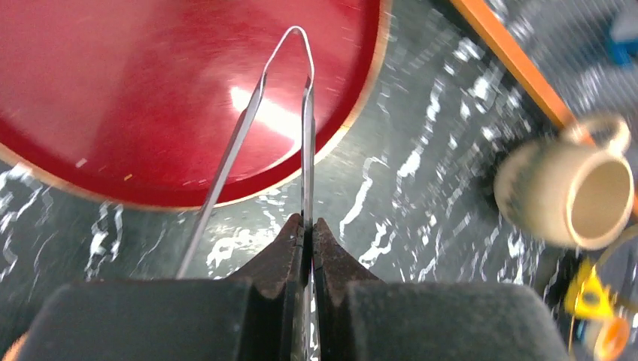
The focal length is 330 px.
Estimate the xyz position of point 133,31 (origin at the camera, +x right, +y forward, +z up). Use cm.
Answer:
(-12.4, 22.2, 10.5)

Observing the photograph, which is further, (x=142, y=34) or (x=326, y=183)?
(x=326, y=183)

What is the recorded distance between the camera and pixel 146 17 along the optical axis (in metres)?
0.223

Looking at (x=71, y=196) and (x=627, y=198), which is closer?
(x=71, y=196)

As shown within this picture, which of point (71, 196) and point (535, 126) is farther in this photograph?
point (535, 126)

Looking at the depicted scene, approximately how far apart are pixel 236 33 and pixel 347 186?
0.157 meters

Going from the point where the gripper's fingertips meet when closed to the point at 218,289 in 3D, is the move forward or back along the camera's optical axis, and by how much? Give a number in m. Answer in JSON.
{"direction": "back", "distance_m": 0.116}

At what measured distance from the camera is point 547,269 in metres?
0.416

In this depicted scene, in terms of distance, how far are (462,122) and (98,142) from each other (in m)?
0.320

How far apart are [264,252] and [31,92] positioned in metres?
0.218

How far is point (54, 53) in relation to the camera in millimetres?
210

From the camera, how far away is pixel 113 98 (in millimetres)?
225

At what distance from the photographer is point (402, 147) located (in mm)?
311

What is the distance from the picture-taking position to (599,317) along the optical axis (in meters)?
0.405

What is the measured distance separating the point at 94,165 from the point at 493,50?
0.351 meters

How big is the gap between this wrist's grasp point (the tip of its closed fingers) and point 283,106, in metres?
0.140

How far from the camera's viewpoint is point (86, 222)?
0.237 m

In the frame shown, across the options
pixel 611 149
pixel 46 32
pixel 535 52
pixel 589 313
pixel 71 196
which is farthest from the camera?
pixel 589 313

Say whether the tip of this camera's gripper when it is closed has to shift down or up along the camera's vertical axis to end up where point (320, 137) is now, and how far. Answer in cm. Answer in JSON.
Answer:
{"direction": "up", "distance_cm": 5.6}

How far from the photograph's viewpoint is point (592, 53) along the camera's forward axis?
0.367 meters

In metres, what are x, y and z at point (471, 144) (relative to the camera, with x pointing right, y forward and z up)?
(0.165, 0.337, 0.040)

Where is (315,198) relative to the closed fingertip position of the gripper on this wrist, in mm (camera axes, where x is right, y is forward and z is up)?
(5, 143, 4)

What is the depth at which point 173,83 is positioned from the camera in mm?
235

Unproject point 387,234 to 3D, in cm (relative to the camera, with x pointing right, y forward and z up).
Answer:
(7.4, 32.4, -5.0)

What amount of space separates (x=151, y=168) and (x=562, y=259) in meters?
0.496

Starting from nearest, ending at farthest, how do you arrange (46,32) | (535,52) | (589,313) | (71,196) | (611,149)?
(46,32)
(71,196)
(611,149)
(535,52)
(589,313)

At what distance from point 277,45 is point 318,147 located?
8.5cm
